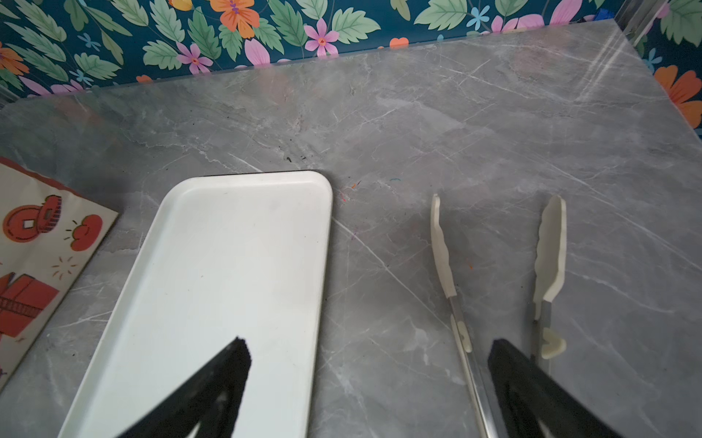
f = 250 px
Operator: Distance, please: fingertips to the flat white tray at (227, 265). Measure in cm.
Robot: 23.1 cm, roughly.
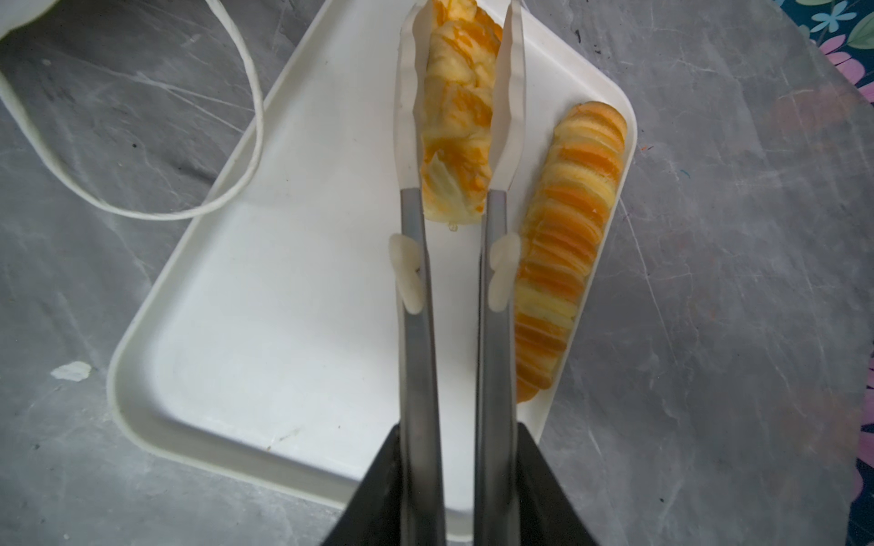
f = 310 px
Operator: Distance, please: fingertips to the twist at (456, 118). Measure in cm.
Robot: 12.3 cm, roughly.
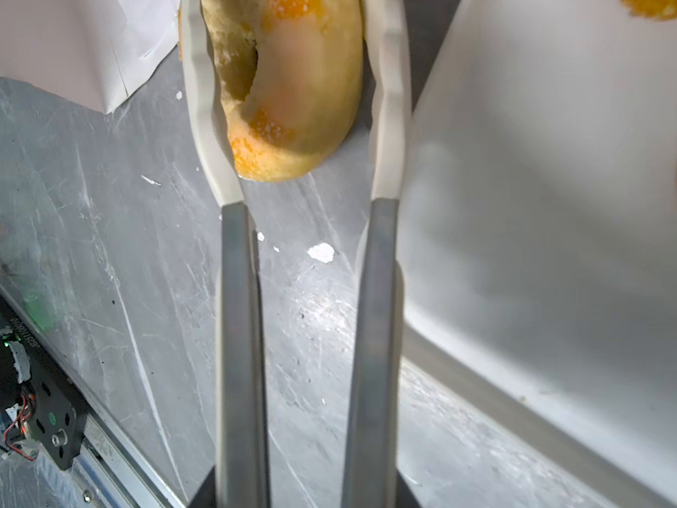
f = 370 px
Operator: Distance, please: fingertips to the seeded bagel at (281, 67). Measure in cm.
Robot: 12.0 cm, roughly.
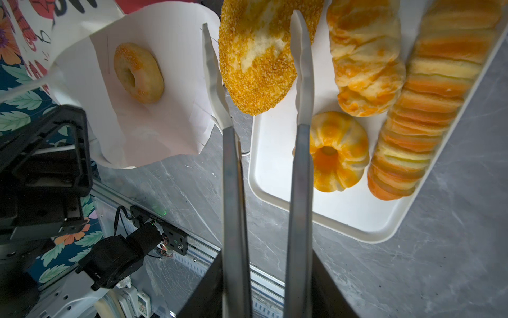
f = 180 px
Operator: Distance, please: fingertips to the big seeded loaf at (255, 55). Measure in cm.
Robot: 16.1 cm, roughly.
